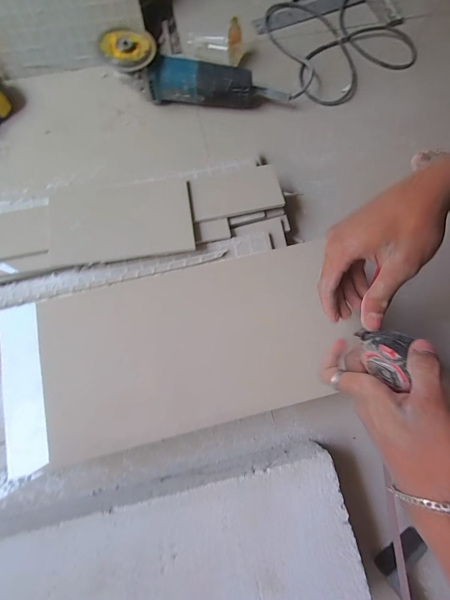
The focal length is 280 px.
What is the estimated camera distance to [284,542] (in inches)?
13.06

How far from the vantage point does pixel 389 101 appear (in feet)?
1.84

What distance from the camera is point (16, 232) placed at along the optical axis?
0.41 m

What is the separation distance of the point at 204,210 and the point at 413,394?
351 mm

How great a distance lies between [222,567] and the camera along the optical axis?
323 mm

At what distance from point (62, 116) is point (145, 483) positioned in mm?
672

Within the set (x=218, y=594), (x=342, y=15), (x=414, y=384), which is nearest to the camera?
(x=414, y=384)

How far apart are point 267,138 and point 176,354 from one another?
0.44 meters

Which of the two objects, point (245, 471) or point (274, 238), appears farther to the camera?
point (274, 238)

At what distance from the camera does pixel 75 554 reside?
1.062 feet

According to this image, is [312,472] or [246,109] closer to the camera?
[312,472]

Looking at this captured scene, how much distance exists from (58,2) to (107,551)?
897 mm

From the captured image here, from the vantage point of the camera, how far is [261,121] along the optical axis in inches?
21.08

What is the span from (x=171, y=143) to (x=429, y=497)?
1.993ft

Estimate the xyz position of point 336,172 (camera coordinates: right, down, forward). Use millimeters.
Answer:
(215, -245, 537)

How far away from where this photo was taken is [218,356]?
0.37m

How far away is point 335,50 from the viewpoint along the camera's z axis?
0.58 meters

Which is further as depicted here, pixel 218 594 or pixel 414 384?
pixel 218 594

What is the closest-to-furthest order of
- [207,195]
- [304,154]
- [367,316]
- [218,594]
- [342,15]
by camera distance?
[367,316], [218,594], [207,195], [304,154], [342,15]

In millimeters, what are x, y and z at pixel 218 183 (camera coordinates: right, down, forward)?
(-11, -189, 453)

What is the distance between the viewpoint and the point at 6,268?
1.346 ft

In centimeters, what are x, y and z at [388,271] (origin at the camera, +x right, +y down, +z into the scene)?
(14.6, -2.5, 24.9)

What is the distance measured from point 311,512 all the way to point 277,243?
36.6cm
